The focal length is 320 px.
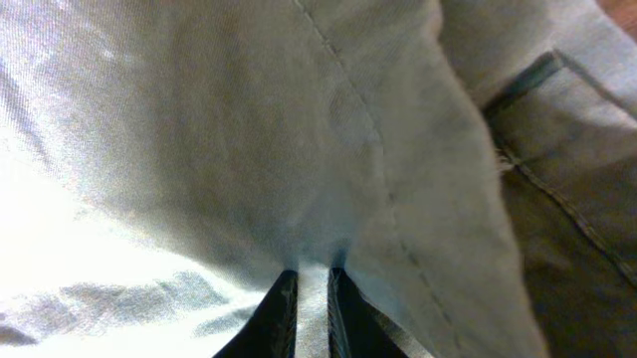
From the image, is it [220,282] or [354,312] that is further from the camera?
[220,282]

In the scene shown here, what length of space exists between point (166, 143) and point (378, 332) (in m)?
0.079

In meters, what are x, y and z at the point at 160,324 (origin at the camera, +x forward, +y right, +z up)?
(0.113, -0.055, -0.052)

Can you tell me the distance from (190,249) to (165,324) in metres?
0.031

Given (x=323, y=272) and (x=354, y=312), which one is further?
(x=323, y=272)

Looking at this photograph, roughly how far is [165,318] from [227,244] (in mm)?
37

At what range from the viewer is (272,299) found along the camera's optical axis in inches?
2.87

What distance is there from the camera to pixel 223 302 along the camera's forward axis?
110 millimetres

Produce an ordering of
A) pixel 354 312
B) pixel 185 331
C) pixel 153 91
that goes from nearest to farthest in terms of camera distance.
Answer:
pixel 354 312 < pixel 153 91 < pixel 185 331

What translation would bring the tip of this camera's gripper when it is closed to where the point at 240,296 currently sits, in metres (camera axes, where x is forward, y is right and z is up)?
(0.015, -0.025, -0.006)

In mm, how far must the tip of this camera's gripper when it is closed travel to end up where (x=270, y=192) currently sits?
34

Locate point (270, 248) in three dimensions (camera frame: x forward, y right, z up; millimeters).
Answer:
(105, -15, -23)

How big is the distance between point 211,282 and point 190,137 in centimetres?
4.9

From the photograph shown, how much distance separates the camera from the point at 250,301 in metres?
0.110

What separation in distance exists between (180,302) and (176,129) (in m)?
0.060

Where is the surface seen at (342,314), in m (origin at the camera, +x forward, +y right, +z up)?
(0.068, 0.006, -0.029)

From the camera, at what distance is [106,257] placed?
106 mm

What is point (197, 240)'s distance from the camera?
106mm

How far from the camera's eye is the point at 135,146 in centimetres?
9.7

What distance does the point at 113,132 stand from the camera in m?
0.095

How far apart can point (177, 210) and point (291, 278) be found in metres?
0.045

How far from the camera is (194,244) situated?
0.349 ft

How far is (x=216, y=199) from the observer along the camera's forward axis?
0.340 feet

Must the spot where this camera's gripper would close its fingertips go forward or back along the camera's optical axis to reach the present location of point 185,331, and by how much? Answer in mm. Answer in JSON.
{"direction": "forward", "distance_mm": 20}

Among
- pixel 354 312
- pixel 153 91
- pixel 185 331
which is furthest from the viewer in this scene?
pixel 185 331

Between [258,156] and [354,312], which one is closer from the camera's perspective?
[354,312]
